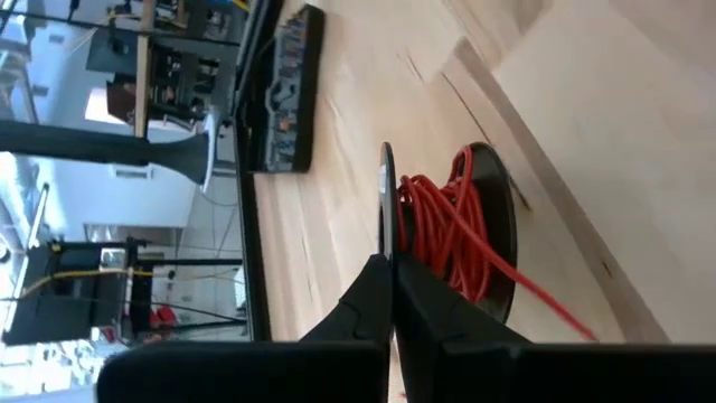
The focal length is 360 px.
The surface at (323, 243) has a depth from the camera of 309 mm.
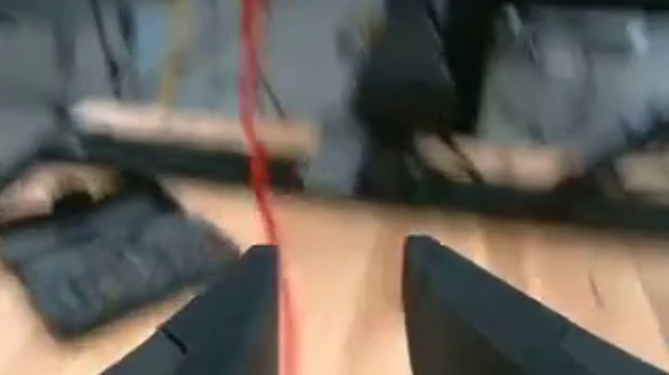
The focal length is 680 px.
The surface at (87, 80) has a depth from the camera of 3002 mm.
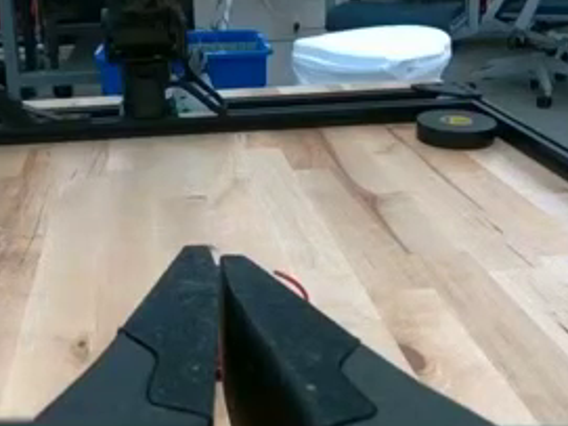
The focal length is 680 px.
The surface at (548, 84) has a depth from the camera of 3646 mm.
